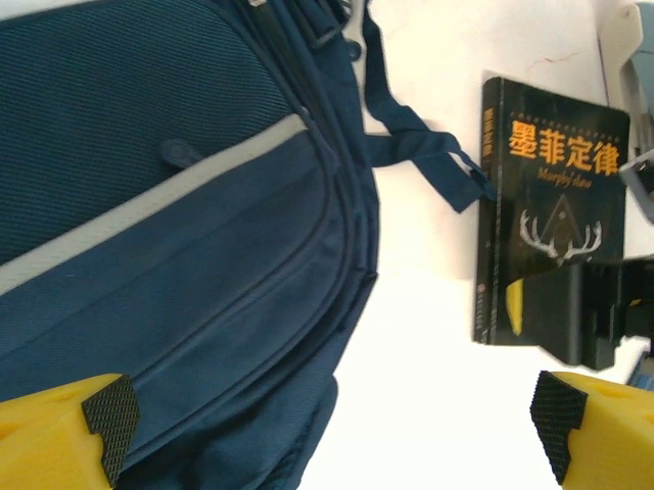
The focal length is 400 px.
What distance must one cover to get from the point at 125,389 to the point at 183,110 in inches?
5.55

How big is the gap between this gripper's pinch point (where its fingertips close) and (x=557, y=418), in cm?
4.8

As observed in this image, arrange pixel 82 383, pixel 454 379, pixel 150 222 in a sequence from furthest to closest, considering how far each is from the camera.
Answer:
1. pixel 454 379
2. pixel 150 222
3. pixel 82 383

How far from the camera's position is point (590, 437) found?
0.075 meters

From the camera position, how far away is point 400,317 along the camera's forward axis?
0.289m

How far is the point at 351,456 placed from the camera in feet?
0.888

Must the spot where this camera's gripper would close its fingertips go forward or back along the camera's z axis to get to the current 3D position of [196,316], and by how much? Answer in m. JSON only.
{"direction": "forward", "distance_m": 0.089}

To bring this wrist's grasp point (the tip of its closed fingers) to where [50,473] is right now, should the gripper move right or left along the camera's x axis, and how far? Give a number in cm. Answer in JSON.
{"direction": "left", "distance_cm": 4.9}

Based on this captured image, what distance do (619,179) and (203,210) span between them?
35.8 cm

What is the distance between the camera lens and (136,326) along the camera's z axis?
0.175 meters

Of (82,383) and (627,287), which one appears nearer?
(82,383)

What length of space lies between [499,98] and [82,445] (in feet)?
1.106

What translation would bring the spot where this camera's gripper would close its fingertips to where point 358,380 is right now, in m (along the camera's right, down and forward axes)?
(0.019, 0.058, 0.182)

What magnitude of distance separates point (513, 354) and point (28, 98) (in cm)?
35.1

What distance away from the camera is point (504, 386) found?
317 millimetres

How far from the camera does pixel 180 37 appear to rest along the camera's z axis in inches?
7.67

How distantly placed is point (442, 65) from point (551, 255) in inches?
6.82

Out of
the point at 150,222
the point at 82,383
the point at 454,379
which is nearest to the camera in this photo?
the point at 82,383

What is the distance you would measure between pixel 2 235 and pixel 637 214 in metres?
0.479

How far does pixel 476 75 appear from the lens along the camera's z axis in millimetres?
324

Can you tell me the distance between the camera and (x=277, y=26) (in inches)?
8.57

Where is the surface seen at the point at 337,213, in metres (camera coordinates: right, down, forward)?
(0.005, -0.016, 0.213)

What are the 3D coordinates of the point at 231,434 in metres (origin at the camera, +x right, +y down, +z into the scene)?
(-0.047, 0.093, 0.196)

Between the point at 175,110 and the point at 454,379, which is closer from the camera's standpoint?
the point at 175,110

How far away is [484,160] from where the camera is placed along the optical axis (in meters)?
0.315

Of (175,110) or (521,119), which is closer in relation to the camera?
(175,110)

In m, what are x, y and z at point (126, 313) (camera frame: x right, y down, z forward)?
(-0.087, 0.030, 0.173)
